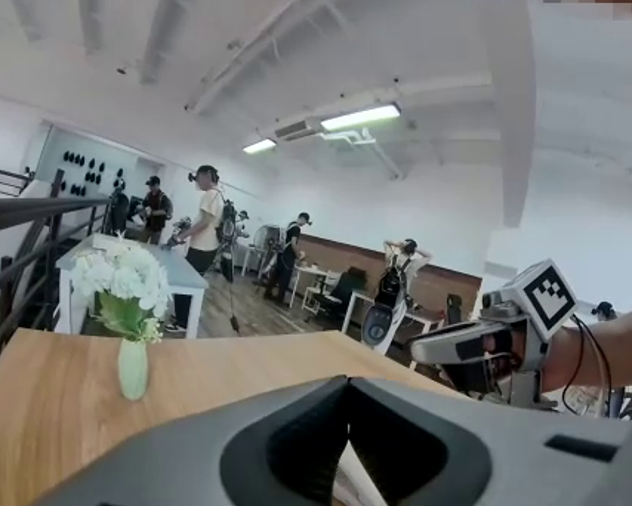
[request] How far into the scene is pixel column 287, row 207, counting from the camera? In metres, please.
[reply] 5.54
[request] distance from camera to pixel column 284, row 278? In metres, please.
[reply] 3.87
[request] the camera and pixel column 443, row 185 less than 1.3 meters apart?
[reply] No
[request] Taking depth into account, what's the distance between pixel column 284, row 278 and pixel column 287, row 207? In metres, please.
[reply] 2.31
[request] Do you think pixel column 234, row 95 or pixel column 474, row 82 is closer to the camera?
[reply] pixel column 474, row 82
